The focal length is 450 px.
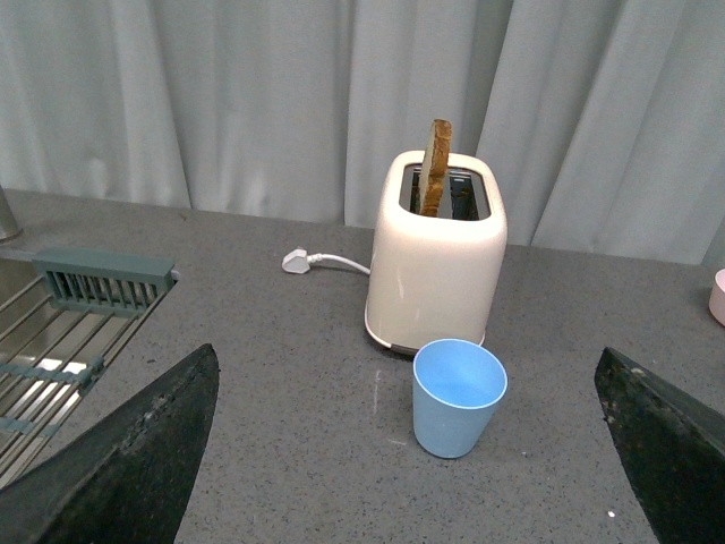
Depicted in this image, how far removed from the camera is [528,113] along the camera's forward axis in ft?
2.00

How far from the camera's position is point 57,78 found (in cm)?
68.2

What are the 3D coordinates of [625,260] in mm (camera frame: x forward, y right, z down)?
(719, 423, -30)

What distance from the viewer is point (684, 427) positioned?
0.244 feet

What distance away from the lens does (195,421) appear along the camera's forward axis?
87 millimetres

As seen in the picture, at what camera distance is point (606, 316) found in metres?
0.59

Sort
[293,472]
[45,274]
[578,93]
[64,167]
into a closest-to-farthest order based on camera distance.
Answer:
[293,472] → [578,93] → [45,274] → [64,167]

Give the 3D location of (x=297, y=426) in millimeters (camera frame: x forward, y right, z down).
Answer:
(421, -60, 138)

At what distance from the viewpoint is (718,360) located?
20.80 inches

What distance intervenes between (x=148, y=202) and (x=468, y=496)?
2.299 ft

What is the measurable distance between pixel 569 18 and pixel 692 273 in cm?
42.8

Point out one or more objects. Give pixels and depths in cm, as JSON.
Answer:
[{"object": "sink rack", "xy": [69, 329], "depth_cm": 59.5}]

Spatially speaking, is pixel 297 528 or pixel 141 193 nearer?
pixel 297 528

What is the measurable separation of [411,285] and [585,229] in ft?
1.29

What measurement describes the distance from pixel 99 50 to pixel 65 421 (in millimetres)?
539

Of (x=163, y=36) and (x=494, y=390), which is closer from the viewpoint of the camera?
(x=494, y=390)

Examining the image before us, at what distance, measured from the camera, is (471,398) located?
16.42 inches

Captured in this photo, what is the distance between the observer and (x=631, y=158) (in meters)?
0.63
